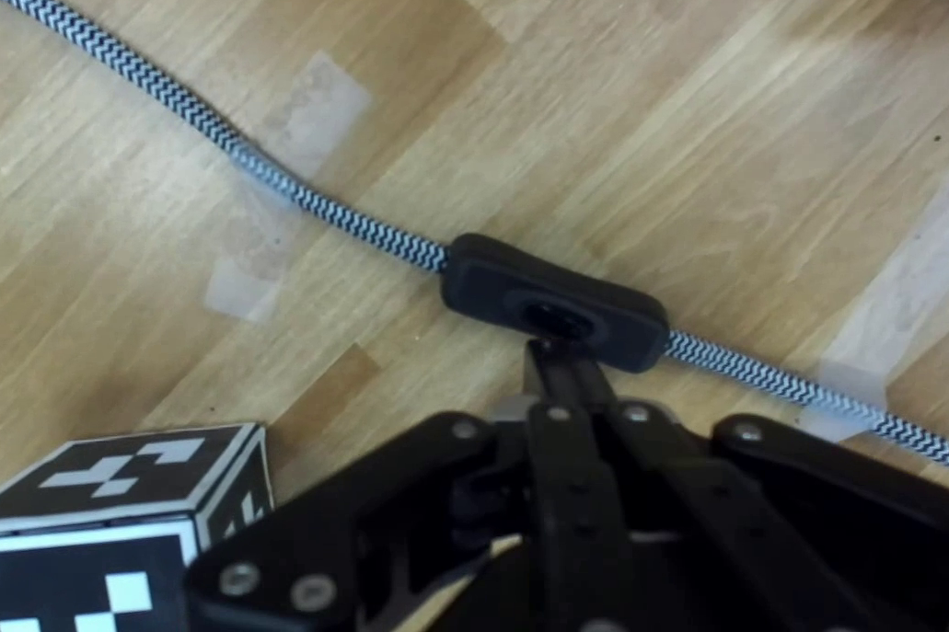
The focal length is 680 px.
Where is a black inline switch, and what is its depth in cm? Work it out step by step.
Location: (503, 288)
Edge pixels: (448, 265), (665, 343)
Size in pixels = sqrt((665 - 448)^2 + (343 - 265)^2) = 231 px
True size ≈ 5.7 cm
Distance = focal length * true size / size in pixels = 680 * 5.7 / 231 = 16.8 cm
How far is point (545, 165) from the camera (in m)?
0.176
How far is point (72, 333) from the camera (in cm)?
18.0
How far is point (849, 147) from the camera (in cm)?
17.7
